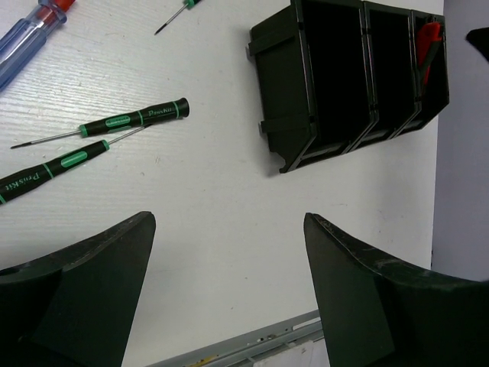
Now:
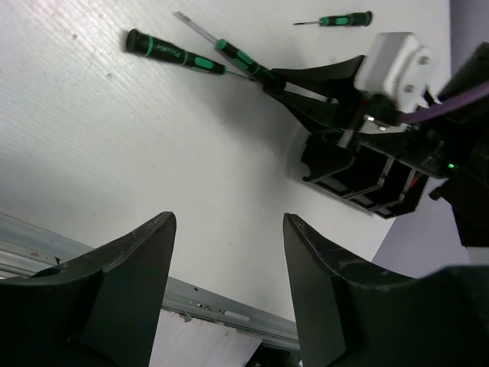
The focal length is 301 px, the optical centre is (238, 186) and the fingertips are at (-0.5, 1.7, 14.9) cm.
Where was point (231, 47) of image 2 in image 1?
[96, 125]
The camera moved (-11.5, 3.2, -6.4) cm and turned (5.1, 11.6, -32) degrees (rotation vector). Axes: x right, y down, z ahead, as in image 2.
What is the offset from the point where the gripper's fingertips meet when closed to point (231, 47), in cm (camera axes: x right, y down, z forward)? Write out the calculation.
Same point in image 1: (96, 125)
Lens distortion: small
Without the rotation = (96, 125) rotated by (-5.1, -11.6, 32) degrees = (75, 58)
Disparity in x = 75 - 231 = -156 px
Pixels from centre = 75 - 238 = -163 px
Depth = (focal length * move right - pixels from centre * move ahead) / disparity = (301 * (-11.5) - (-163) * (-6.4)) / (-156) = (-3461.5 - 1043.2) / (-156) = -4504.7 / (-156) = 28.9 cm
Right of the camera = (x - centre x) * depth / focal length = (231 - 238) * 28.9 / 301 = -0.7 cm
Down from the camera = (y - centre y) * depth / focal length = (47 - 186) * 28.9 / 301 = -13.3 cm
From the fingertips = (right, down, depth) - fingertips = (-0.7, -13.3, 28.9) - (-0.5, 1.7, 14.9) = (-0.2, -15.0, 14.0) cm
Would closing now pinch that exact spot? no
